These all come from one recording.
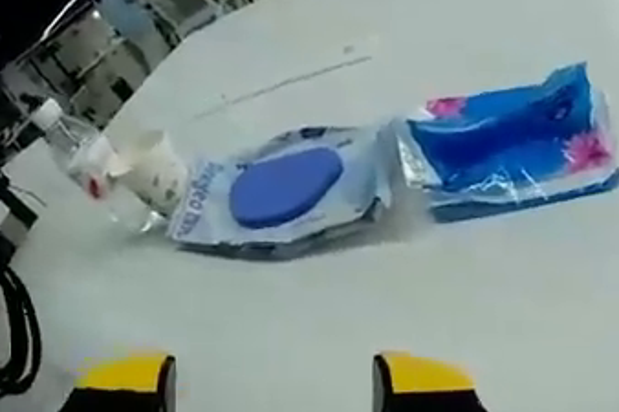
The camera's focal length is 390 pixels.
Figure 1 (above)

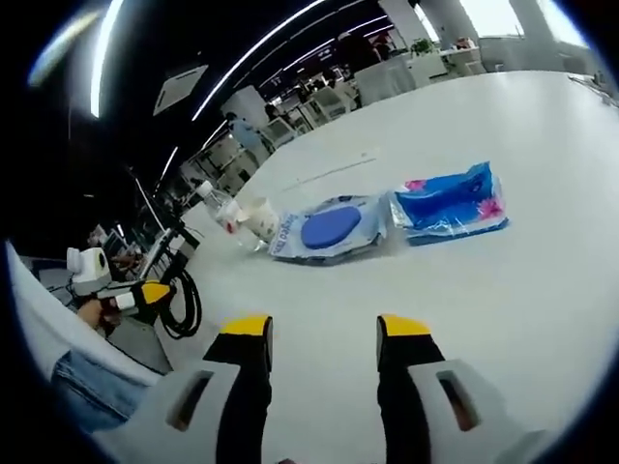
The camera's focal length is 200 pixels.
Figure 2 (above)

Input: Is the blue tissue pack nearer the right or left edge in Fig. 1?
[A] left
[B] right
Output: [B] right
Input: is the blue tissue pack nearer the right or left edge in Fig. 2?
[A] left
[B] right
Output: [B] right
